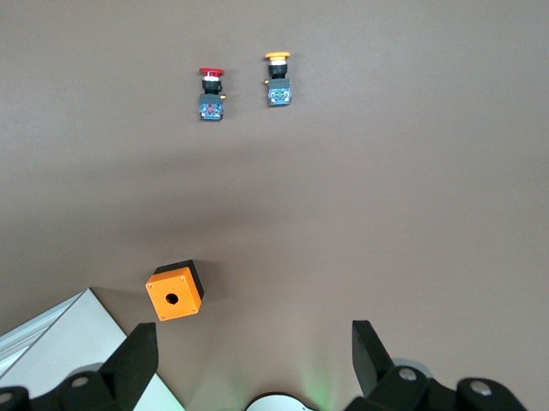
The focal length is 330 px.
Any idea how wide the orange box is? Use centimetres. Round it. 9 centimetres
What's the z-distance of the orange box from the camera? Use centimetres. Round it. 57 centimetres
